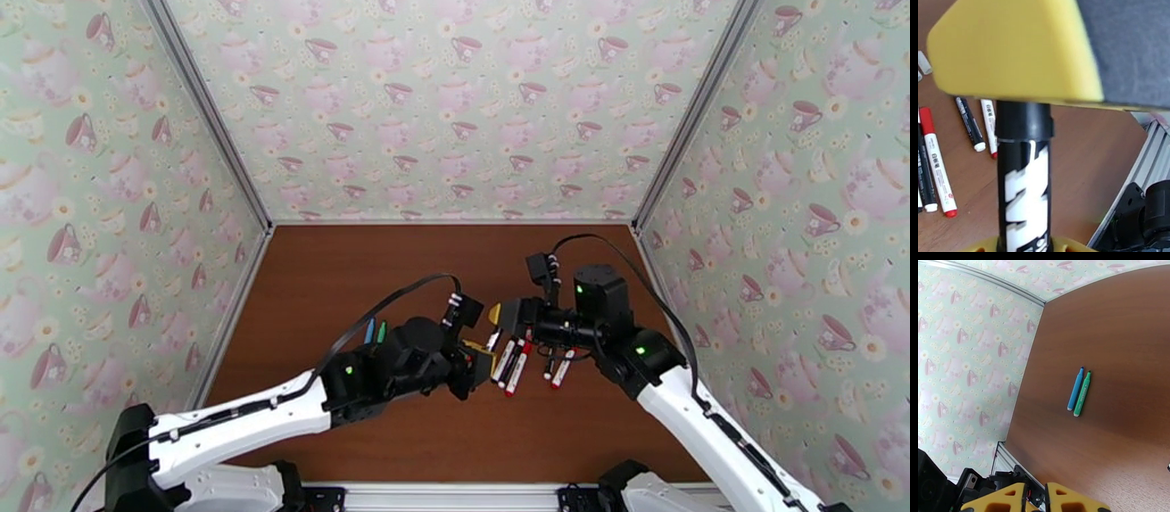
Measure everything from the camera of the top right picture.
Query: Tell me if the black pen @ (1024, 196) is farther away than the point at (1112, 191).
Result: no
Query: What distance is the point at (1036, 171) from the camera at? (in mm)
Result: The point at (1036, 171) sits about 70 mm away.
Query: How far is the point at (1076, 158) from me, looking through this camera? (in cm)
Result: The camera is 45.4 cm from the point at (1076, 158).
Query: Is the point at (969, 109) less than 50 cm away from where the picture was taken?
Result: yes
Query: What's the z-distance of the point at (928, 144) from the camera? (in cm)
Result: The point at (928, 144) sits about 32.6 cm away.
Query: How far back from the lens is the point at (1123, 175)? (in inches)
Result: Looks like 19.4 in.
